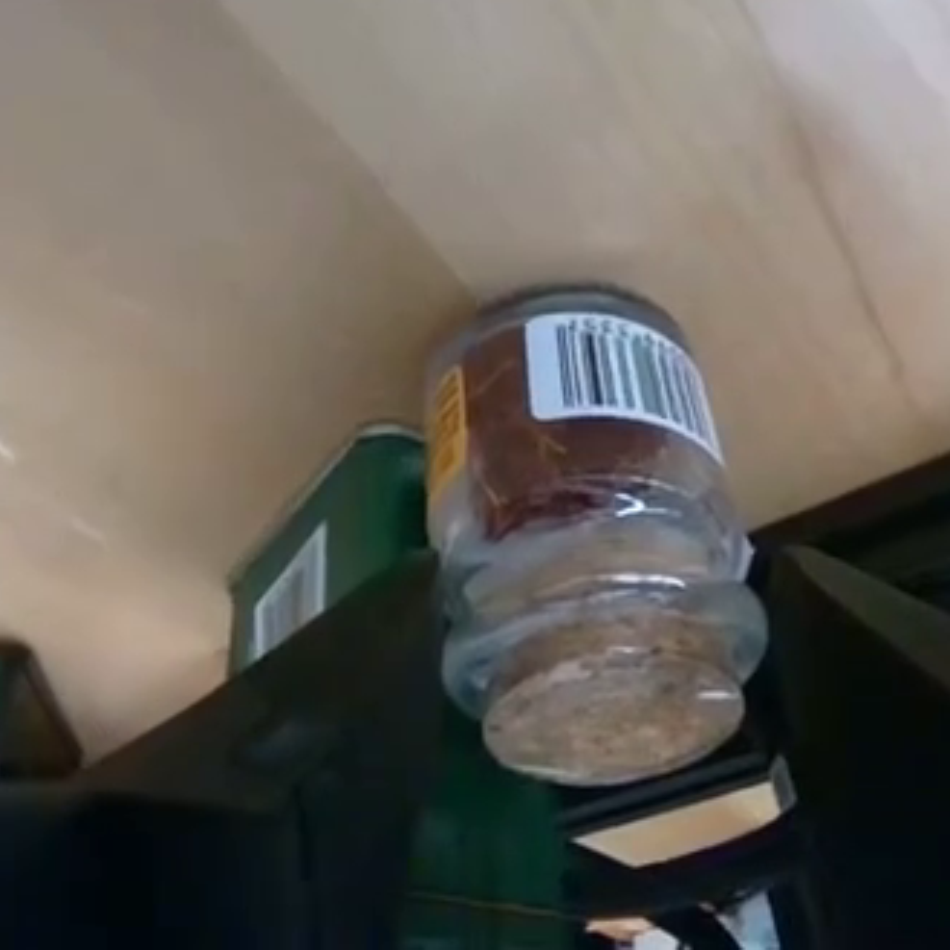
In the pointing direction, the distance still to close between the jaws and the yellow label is 2.1 centimeters.
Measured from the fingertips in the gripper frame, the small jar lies 0.3 centimeters to the left, 0.9 centimeters up and 0.4 centimeters back.
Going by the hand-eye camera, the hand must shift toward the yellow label up.
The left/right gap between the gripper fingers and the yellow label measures 2.0 centimeters to the left.
